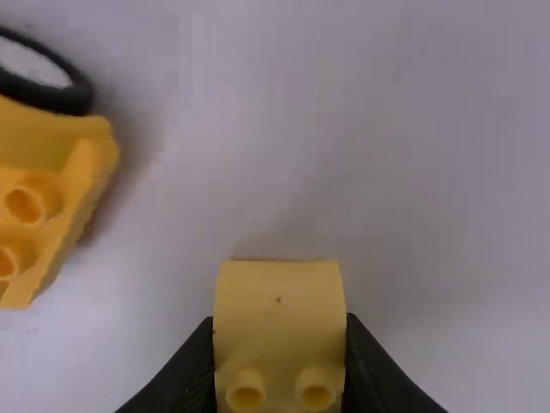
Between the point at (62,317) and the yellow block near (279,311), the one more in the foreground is the yellow block near (279,311).
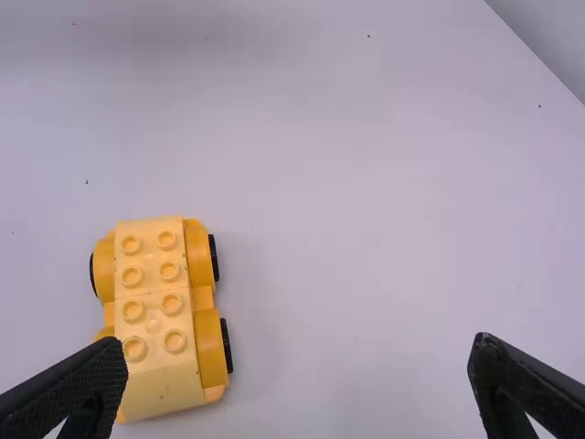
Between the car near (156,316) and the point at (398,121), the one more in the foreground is the car near (156,316).
